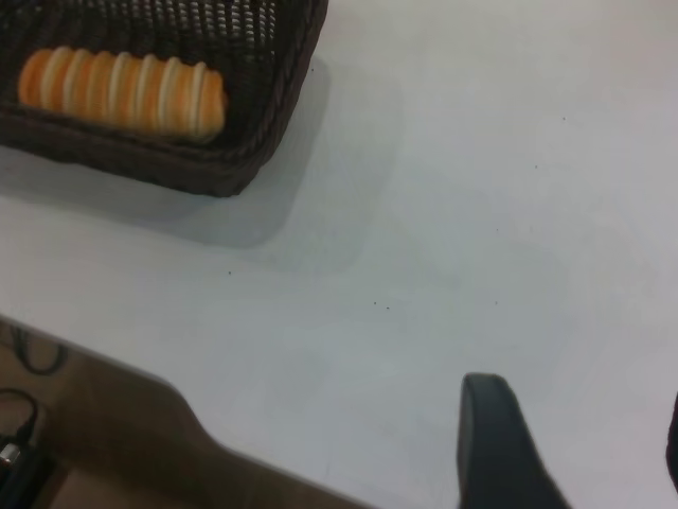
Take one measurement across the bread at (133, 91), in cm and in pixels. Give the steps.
Actual size: about 15.5 cm
Edges: (21, 72), (227, 107)
Size in pixels = sqrt((227 - 21)^2 + (107 - 72)^2) = 209 px
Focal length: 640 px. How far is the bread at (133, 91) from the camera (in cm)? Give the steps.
Depth = focal length * actual size / size in pixels = 640 * 15.5 / 209 = 47.5 cm
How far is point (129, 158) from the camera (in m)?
0.41
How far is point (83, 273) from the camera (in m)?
0.46
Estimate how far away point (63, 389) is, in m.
1.30
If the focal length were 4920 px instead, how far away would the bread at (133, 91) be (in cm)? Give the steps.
Depth = focal length * actual size / size in pixels = 4920 * 15.5 / 209 = 364.9 cm
